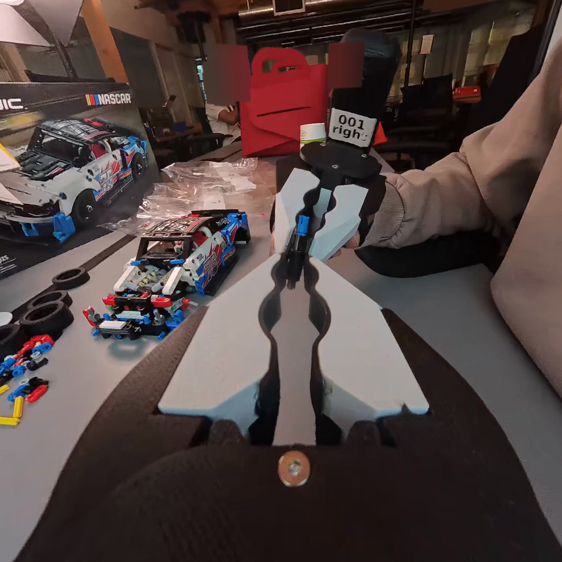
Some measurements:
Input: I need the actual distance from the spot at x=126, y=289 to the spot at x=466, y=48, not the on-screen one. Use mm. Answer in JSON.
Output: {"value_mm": 6873}
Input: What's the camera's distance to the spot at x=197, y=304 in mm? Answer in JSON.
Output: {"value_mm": 317}
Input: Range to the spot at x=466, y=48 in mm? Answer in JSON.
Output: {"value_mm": 4619}
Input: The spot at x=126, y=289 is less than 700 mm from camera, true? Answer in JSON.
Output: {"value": true}
